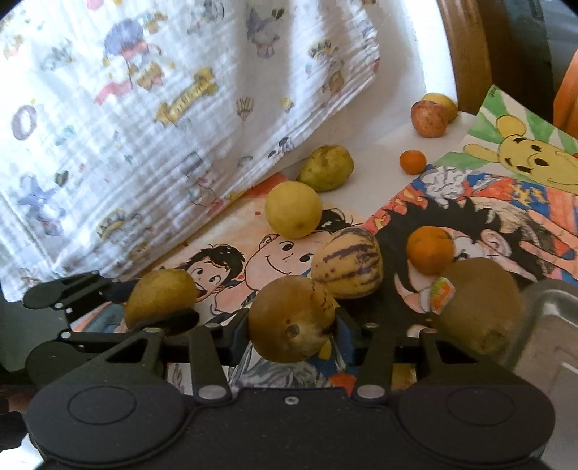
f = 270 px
Input: Find the distance between the kiwi @ (476, 307) and the brown pear @ (290, 319). No need to be exact.
Output: About 9 cm apart.
Input: What does the striped melon @ (346, 263) measure across? No need to be exact.
Output: 5 cm or so.
